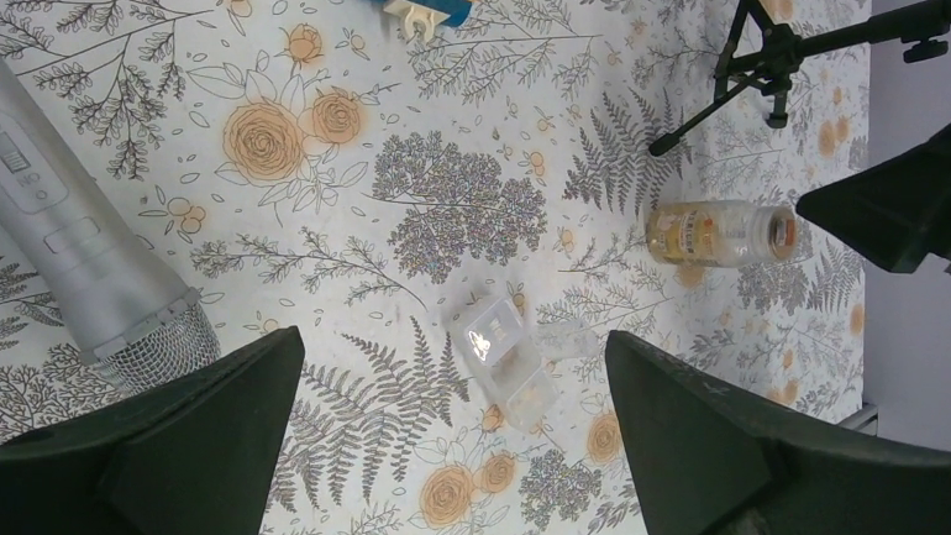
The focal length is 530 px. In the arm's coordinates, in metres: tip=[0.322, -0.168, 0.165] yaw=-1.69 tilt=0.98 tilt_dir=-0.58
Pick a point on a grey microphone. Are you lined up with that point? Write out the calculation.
Grey microphone: at (138, 325)
Where the gripper would land if lowered straight down: (293, 302)
Error right in the image ≈ -0.071 m
Error up in the image ≈ -0.002 m
Image right, in the arm's axes = (cos(yaw), sin(yaw)) = (cos(-1.69), sin(-1.69)) = (-0.119, -0.993)
Image up, in the arm's axes = (-sin(yaw), cos(yaw)) = (0.993, -0.119)
Move = error right × image right + error up × image up = -0.071 × (-0.119, -0.993) + (-0.002) × (0.993, -0.119) = (0.006, 0.071) m
Goal = tip + move = (0.322, -0.168) + (0.006, 0.071) = (0.328, -0.097) m
Distance to move = √(0.006² + 0.071²) = 0.071 m
Lined up (within 0.02 m)? 0.071 ≥ 0.02, so no
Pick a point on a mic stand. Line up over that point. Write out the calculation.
Mic stand: at (760, 71)
Where the gripper would land if lowered straight down: (293, 302)
Error right in the image ≈ 0.352 m
Error up in the image ≈ 0.173 m
Image right, in the arm's axes = (cos(yaw), sin(yaw)) = (cos(-1.69), sin(-1.69)) = (-0.119, -0.993)
Image up, in the arm's axes = (-sin(yaw), cos(yaw)) = (0.993, -0.119)
Move = error right × image right + error up × image up = 0.352 × (-0.119, -0.993) + 0.173 × (0.993, -0.119) = (0.130, -0.370) m
Goal = tip + move = (0.322, -0.168) + (0.130, -0.370) = (0.452, -0.538) m
Distance to move = √(0.130² + (-0.370)²) = 0.392 m
Lined up to begin with (within 0.02 m)? 0.392 ≥ 0.02, so no
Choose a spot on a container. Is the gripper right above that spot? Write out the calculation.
Container: at (702, 232)
Where the gripper would land if lowered straight down: (293, 302)
Error right in the image ≈ 0.284 m
Error up in the image ≈ 0.043 m
Image right, in the arm's axes = (cos(yaw), sin(yaw)) = (cos(-1.69), sin(-1.69)) = (-0.119, -0.993)
Image up, in the arm's axes = (-sin(yaw), cos(yaw)) = (0.993, -0.119)
Move = error right × image right + error up × image up = 0.284 × (-0.119, -0.993) + 0.043 × (0.993, -0.119) = (0.009, -0.287) m
Goal = tip + move = (0.322, -0.168) + (0.009, -0.287) = (0.331, -0.455) m
Distance to move = √(0.009² + (-0.287)²) = 0.287 m
Lined up (within 0.02 m)? 0.287 ≥ 0.02, so no
